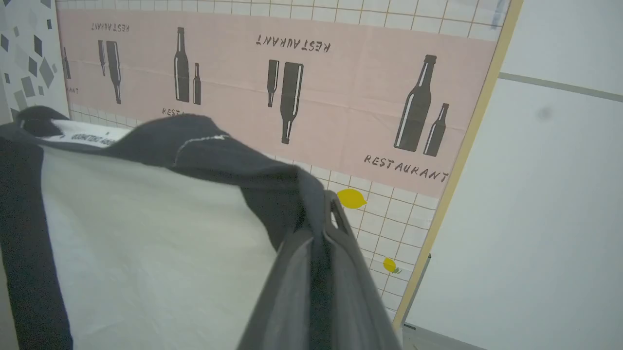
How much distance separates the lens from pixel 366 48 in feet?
1.58

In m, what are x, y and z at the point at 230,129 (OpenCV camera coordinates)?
(-0.214, -0.121, 0.642)

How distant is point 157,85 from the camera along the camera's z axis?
2.237ft

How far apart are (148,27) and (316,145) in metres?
0.57

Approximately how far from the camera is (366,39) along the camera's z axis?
1.559 ft

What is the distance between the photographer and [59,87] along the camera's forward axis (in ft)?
2.74

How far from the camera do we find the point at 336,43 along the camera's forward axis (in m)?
0.50

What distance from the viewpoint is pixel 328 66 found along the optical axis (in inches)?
20.25

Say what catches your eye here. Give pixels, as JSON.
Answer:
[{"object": "garment", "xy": [145, 234]}]

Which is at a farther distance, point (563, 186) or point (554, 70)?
point (563, 186)

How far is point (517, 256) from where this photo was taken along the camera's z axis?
0.66 meters

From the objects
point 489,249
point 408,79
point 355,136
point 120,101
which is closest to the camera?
point 408,79

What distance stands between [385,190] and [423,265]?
200 millimetres

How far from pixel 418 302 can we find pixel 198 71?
0.97 metres

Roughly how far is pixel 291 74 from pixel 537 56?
1.800 ft

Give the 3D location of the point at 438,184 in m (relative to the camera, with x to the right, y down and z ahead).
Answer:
(0.268, 0.023, 0.504)

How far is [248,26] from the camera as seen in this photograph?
0.55 m

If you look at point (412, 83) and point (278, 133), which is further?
point (278, 133)
